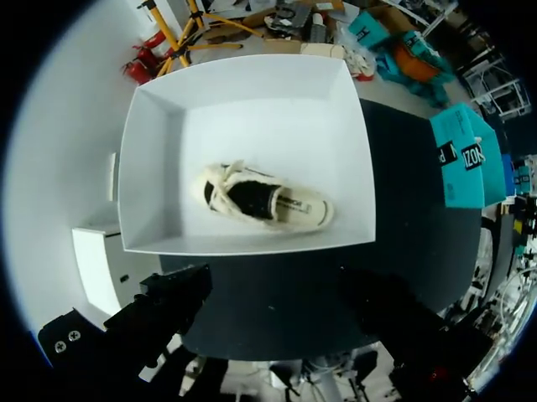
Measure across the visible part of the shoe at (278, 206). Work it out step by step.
Physical size ≈ 23.8 cm
Endpoints: (201, 175), (325, 226)
Size in pixels = √((325 − 201)² + (226 − 175)²) = 134 px
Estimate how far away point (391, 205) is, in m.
0.348
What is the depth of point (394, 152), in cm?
34.7
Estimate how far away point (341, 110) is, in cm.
26.6
